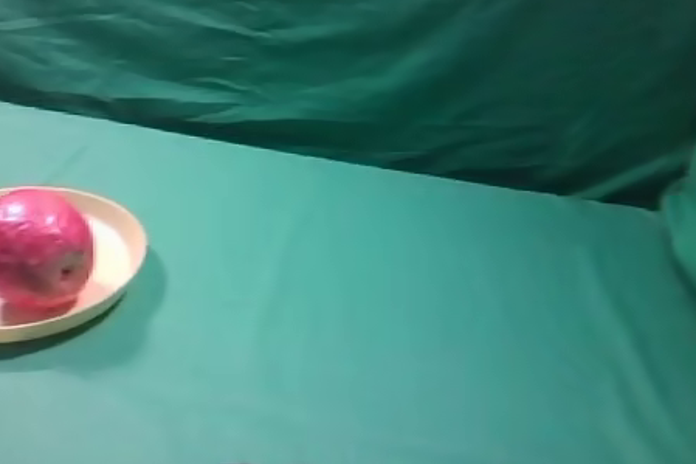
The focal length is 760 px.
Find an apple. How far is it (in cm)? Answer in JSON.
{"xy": [31, 238], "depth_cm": 48.2}
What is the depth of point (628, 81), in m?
0.671
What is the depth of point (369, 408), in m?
0.473
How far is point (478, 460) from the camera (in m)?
0.443
